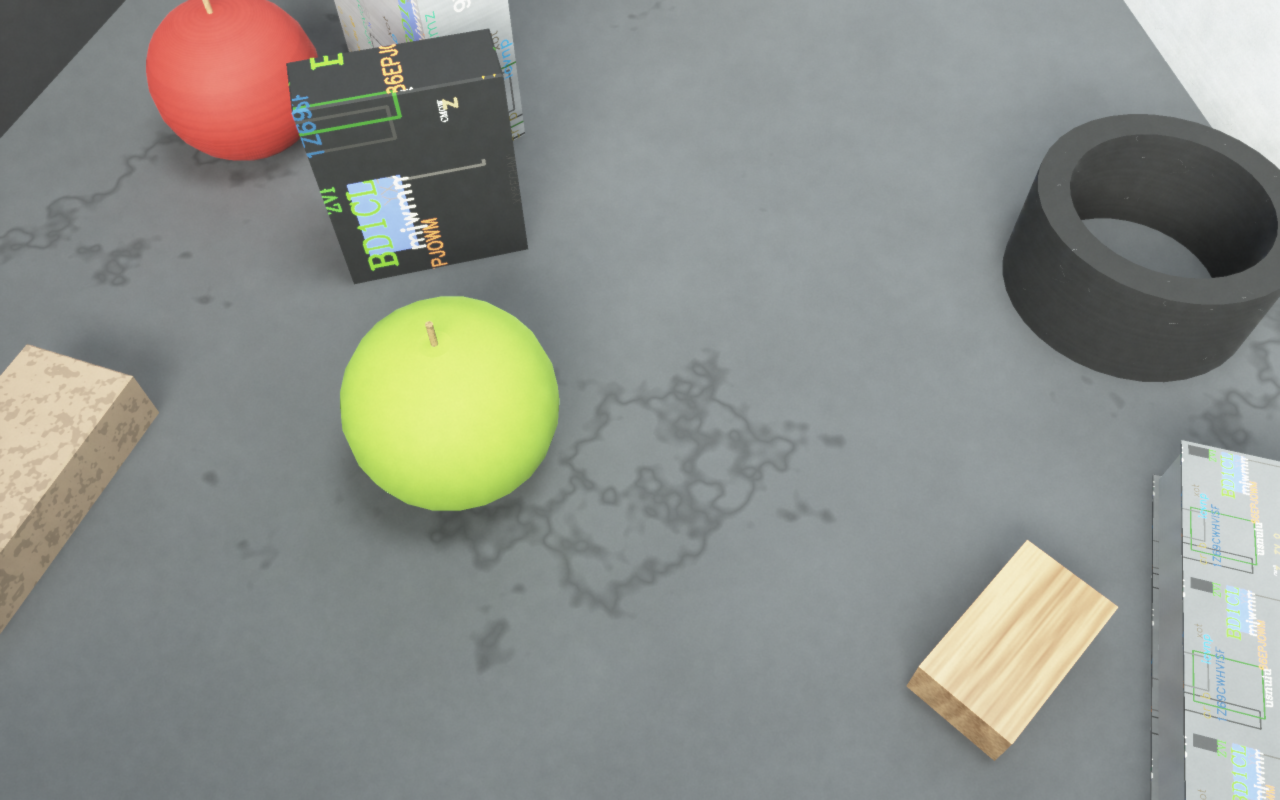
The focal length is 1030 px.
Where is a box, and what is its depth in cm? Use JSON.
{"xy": [412, 153], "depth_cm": 38.5}
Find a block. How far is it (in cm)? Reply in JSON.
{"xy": [1011, 649], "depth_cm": 32.4}
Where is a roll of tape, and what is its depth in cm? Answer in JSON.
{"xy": [1171, 199], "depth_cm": 43.4}
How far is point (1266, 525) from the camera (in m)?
0.340
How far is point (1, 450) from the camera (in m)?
0.359
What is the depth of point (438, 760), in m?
0.325
